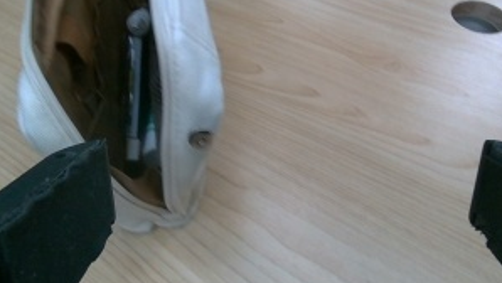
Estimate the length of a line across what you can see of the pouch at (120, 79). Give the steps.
Physical size ~ 8.1 cm
Edges: (19, 79), (219, 79)
Size in pixels = 219 - 19 = 200 px
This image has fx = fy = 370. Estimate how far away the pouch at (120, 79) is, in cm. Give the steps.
Depth = focal length * physical size / size in pixels = 370 * 8.1 / 200 = 15.0 cm
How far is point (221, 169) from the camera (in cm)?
23.9
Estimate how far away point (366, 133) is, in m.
0.25
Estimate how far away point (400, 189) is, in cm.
22.7
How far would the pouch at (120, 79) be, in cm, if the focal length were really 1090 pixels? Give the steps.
Depth = focal length * physical size / size in pixels = 1090 * 8.1 / 200 = 44.1 cm
